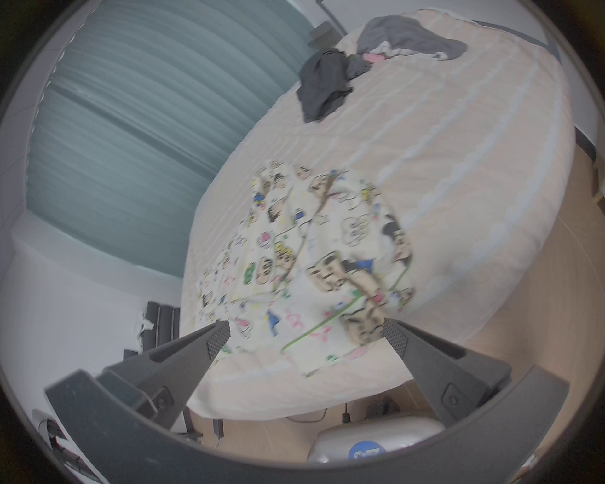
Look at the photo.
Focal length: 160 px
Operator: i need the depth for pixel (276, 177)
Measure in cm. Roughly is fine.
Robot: around 38 centimetres
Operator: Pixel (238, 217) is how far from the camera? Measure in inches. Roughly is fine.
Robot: around 20 inches
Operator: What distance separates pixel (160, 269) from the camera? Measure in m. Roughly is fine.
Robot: around 1.78 metres
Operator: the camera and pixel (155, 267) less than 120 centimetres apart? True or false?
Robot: false
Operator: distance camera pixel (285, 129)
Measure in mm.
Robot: around 538 millimetres
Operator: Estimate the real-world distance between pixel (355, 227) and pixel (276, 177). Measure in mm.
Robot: around 250 millimetres
